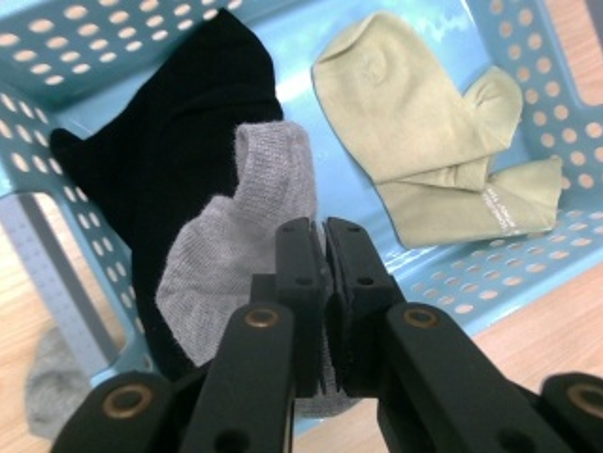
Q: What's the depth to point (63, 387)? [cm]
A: Roughly 20.7 centimetres.
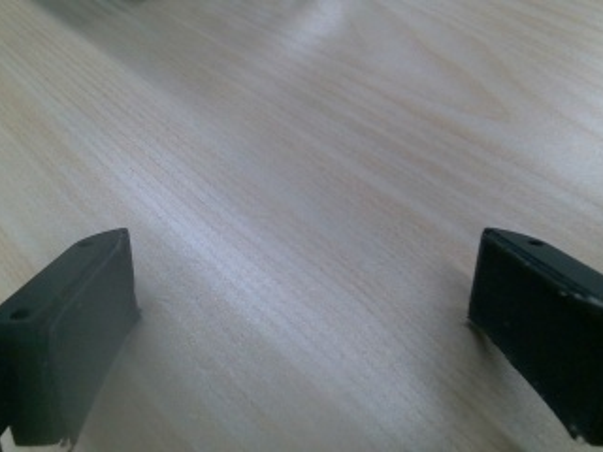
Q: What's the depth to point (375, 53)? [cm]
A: Roughly 14.7 centimetres.
